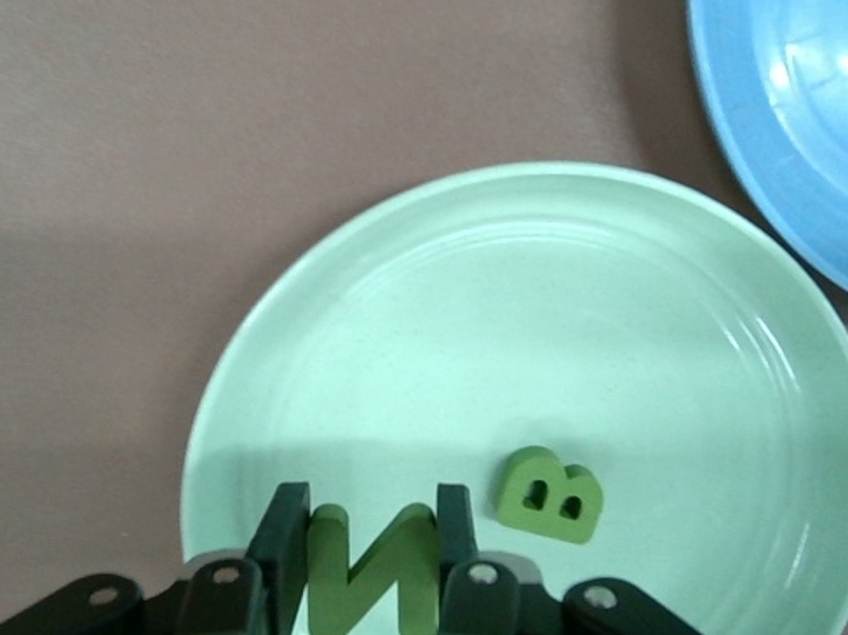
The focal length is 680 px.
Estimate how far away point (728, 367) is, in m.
0.206
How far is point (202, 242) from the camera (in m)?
0.199
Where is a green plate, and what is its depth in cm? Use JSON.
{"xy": [591, 312], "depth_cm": 20.3}
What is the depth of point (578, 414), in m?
0.209
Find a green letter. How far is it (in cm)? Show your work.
Location: (552, 501)
Edges: (503, 481), (601, 507)
Size in the image = √((601 - 503)² + (507 - 481)²) = 101 px
Actual size ≈ 3.1 cm
Depth = focal length × actual size / size in the image = 680 × 3.1 / 101 = 20.9 cm
